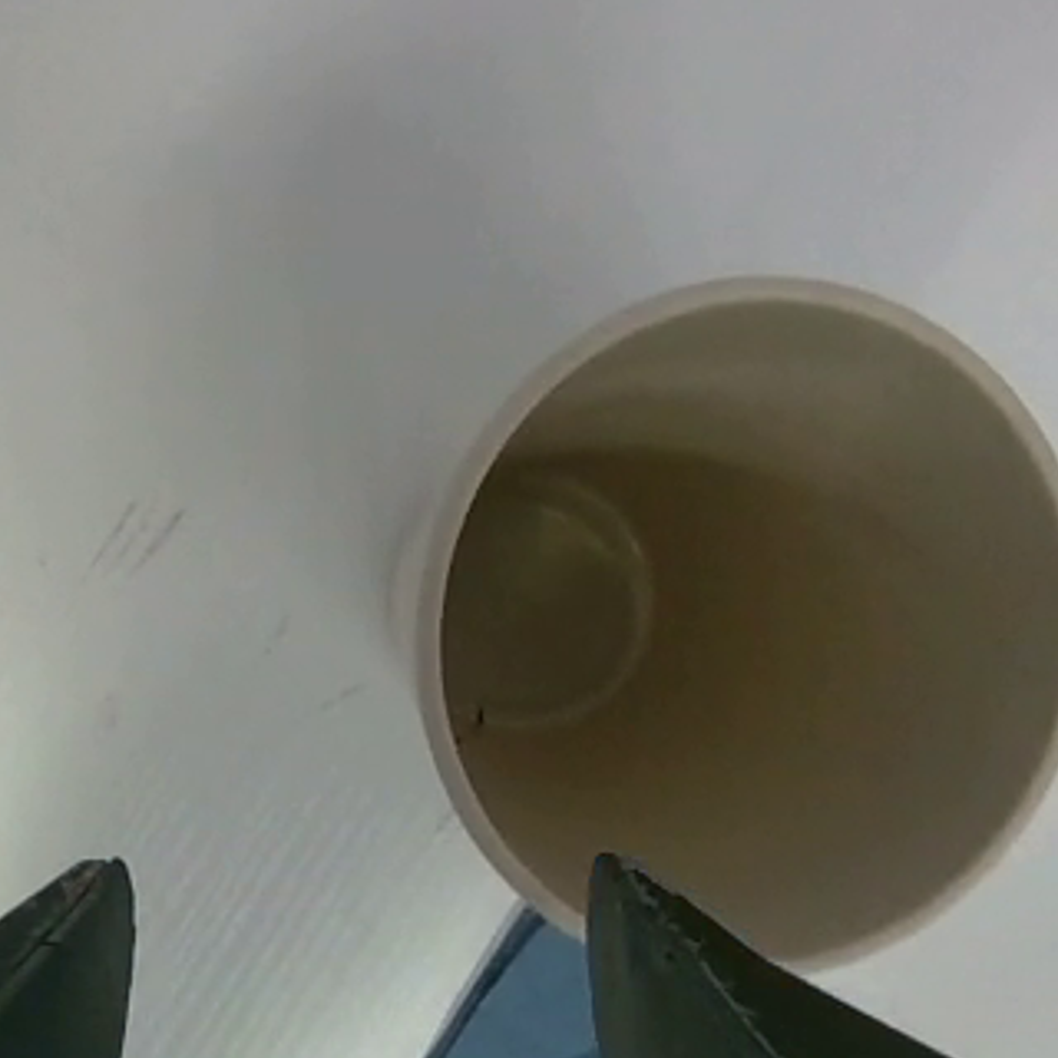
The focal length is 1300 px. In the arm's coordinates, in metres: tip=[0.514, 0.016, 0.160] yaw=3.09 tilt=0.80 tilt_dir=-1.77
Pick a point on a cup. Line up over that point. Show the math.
Cup: pixel (745, 590)
Where the gripper would land: (277, 764)
Gap right in the picture ~ 0.086 m
Gap up in the picture ~ 0.036 m
Picture right, in the arm's axes = (cos(yaw), sin(yaw)) = (cos(3.09), sin(3.09)) = (-0.999, 0.052)
Picture up, in the arm's axes = (-sin(yaw), cos(yaw)) = (-0.052, -0.999)
Move = gap right * picture right + gap up * picture up = 0.086 * (-0.999, 0.052) + 0.036 * (-0.052, -0.999) = (-0.088, -0.031) m
New position = tip + move = (0.514, 0.016) + (-0.088, -0.031) = (0.426, -0.015) m
Distance to move = sqrt((-0.088)**2 + (-0.031)**2) = 0.093 m
Already lined up (within 0.02 m)? 0.093 >= 0.02, so no
